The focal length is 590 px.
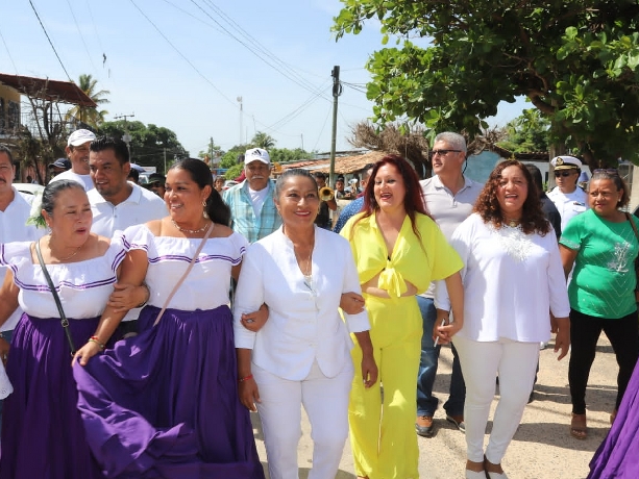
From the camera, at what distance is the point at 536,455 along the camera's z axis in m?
4.07

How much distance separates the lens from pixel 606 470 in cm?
324

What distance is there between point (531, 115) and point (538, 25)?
134 centimetres

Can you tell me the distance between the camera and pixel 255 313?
289 cm

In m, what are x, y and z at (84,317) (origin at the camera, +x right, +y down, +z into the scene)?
(-1.16, 0.38, 2.88)

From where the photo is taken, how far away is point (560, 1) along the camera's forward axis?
6.61 m

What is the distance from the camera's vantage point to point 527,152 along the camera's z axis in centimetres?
2892

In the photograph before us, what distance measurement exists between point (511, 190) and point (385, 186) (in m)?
0.74

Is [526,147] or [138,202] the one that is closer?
[138,202]

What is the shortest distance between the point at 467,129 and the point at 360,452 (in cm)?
522

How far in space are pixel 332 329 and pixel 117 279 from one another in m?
1.10

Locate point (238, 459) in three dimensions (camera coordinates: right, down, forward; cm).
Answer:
(-40, 108, 287)

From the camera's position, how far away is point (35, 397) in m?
2.78

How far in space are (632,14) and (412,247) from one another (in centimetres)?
560

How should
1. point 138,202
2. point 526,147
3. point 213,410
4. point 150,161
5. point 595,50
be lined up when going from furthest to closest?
point 150,161 → point 526,147 → point 595,50 → point 138,202 → point 213,410

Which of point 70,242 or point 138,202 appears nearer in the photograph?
point 70,242

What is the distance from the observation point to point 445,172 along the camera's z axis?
4448 millimetres

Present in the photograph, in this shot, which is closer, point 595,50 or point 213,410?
point 213,410

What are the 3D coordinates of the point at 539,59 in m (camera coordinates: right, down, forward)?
(2.49, -2.04, 6.74)

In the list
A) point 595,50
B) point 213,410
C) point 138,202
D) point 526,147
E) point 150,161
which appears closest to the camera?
point 213,410

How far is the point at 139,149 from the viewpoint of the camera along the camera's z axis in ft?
198

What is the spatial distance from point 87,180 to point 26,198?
0.67 m

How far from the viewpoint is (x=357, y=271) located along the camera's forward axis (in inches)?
123
